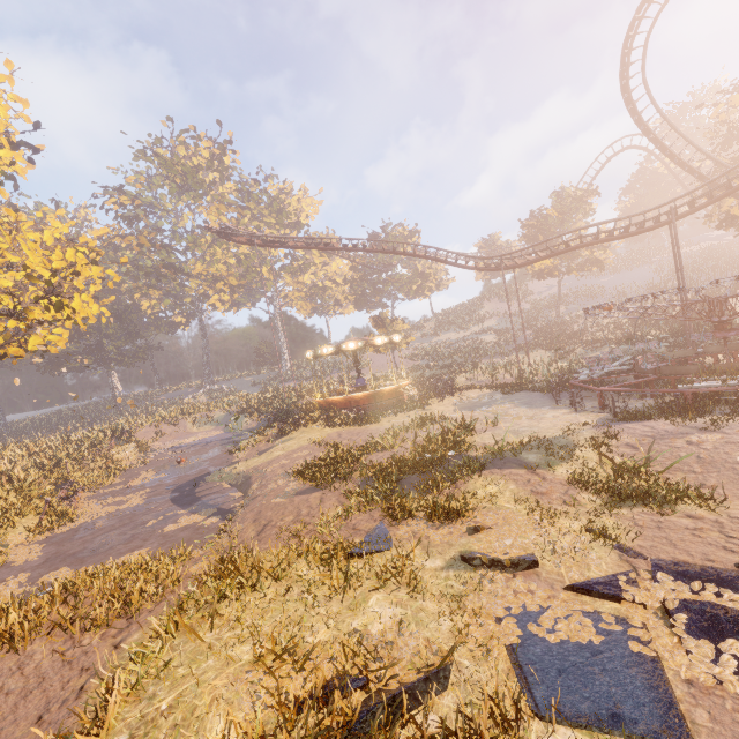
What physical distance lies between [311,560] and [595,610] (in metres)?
4.60

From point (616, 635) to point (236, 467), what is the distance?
16.4 meters

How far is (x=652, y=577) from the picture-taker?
530 cm

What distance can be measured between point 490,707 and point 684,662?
7.36 ft

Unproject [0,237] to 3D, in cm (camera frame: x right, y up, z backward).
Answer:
(-1499, 537, -1502)

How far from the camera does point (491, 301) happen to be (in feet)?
240

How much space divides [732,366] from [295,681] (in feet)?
55.3

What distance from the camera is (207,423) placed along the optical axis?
3562 cm

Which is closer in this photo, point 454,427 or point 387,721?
point 387,721

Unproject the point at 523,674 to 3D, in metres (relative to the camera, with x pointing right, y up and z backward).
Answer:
(1.76, -3.49, -4.22)

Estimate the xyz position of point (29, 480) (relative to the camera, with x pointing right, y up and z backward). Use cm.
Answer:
(-1511, -495, -1642)

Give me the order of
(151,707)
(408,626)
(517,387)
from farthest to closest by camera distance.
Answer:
(517,387) → (408,626) → (151,707)

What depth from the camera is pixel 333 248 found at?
33.5 meters

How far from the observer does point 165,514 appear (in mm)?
13211

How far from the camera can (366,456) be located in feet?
46.1

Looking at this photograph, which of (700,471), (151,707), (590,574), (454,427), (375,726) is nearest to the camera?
(375,726)

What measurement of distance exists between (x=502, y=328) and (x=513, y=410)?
3864cm

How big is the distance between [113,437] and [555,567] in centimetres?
3386

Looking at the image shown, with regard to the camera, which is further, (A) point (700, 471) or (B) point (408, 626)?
(A) point (700, 471)

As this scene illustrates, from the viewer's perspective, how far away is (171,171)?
181 ft

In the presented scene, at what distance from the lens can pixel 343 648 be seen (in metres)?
4.53

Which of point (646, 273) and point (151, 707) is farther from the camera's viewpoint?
point (646, 273)

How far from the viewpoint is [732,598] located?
4.73 metres
